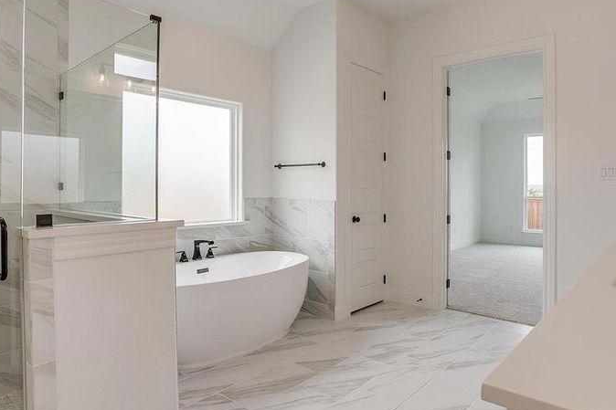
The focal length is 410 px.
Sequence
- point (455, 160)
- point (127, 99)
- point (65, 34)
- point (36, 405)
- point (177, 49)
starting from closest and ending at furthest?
1. point (36, 405)
2. point (127, 99)
3. point (65, 34)
4. point (177, 49)
5. point (455, 160)

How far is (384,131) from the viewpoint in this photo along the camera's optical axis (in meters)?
3.98

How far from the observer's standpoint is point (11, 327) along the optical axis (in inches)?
94.6

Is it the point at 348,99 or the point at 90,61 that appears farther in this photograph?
the point at 348,99

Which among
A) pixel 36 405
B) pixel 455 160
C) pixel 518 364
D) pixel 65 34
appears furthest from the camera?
pixel 455 160

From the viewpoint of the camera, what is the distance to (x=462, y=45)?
353cm

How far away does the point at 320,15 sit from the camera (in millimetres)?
3548

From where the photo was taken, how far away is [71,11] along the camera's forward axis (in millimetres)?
2302

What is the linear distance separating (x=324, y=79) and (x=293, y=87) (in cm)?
41

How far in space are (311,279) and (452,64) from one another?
7.62ft

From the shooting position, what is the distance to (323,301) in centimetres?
362

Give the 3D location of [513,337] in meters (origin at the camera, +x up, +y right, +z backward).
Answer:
(-1.00, 1.55, -3.06)

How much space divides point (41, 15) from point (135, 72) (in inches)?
41.1

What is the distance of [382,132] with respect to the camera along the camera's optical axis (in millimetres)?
3967

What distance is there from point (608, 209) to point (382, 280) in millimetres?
1982

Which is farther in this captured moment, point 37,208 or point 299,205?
point 299,205

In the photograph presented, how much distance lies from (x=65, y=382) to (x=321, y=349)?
1746mm

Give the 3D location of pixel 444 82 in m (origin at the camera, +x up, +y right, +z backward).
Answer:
(1.13, 1.27, -3.70)

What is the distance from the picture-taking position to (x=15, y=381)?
2302mm

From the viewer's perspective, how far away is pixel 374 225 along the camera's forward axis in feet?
12.9

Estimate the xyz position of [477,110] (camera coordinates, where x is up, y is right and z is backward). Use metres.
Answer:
(1.81, 3.25, -7.65)

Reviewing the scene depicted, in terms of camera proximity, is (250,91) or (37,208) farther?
(250,91)

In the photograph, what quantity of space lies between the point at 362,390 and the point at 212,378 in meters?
0.91
